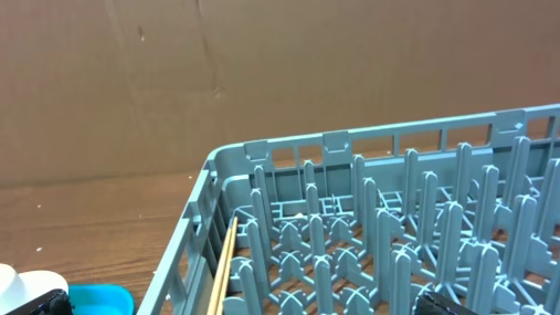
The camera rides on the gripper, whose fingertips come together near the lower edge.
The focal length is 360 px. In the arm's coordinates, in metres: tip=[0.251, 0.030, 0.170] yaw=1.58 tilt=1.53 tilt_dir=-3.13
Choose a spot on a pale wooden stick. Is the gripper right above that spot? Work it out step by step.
Pale wooden stick: at (226, 251)
Where the gripper would land: below the image
Offset right in the image ~ -0.043 m
Offset up in the image ~ 0.227 m
Image right, in the arm's axes = (cos(yaw), sin(yaw)) = (cos(1.58), sin(1.58)) = (-0.009, 1.000)
Image up, in the arm's axes = (-sin(yaw), cos(yaw)) = (-1.000, -0.009)
Move = offset right * image right + offset up * image up = -0.043 * (-0.009, 1.000) + 0.227 * (-1.000, -0.009) = (-0.227, -0.045) m
New position = tip + move = (0.251, 0.030) + (-0.227, -0.045) = (0.024, -0.015) m
Length of the move = sqrt((-0.227)**2 + (-0.045)**2) = 0.231 m
Lined up (within 0.02 m)? 0.231 >= 0.02, so no
